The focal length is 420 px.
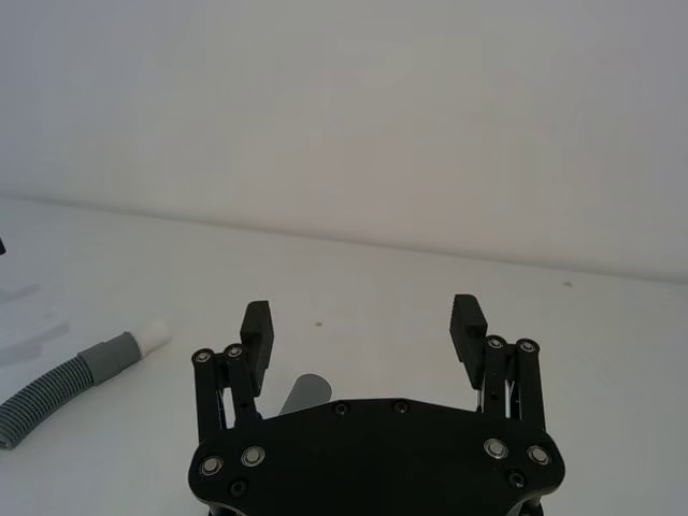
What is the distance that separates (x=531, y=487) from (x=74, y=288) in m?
0.449

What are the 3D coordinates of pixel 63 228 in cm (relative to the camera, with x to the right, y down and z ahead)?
(-34.5, -3.6, 51.2)

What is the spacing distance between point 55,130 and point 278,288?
0.358 metres

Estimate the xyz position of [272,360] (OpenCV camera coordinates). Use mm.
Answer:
(-57, 80, 328)

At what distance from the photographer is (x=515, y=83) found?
374mm

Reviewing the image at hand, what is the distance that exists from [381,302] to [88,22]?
0.425 meters

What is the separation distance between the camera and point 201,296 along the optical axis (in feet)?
1.364

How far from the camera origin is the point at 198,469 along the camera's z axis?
0.106 m

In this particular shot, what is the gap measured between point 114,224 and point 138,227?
33 mm

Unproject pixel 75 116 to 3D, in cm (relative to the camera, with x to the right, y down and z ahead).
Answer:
(-32.3, -16.9, 50.0)

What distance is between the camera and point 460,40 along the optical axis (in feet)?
1.219

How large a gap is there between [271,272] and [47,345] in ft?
0.674

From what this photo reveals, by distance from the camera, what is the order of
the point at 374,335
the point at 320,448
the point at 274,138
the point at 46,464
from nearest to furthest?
the point at 320,448 → the point at 46,464 → the point at 374,335 → the point at 274,138

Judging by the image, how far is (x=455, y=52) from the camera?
37.6cm

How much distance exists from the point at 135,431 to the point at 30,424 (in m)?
0.068

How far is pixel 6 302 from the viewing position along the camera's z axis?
0.395 meters

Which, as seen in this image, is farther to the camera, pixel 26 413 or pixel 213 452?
pixel 26 413

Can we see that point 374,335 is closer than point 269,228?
Yes

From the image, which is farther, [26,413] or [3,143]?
[3,143]

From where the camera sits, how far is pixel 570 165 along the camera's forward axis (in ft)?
1.324

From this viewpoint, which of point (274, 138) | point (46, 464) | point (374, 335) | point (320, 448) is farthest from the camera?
point (274, 138)

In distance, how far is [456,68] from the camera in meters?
0.382

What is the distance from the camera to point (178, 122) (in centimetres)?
49.7
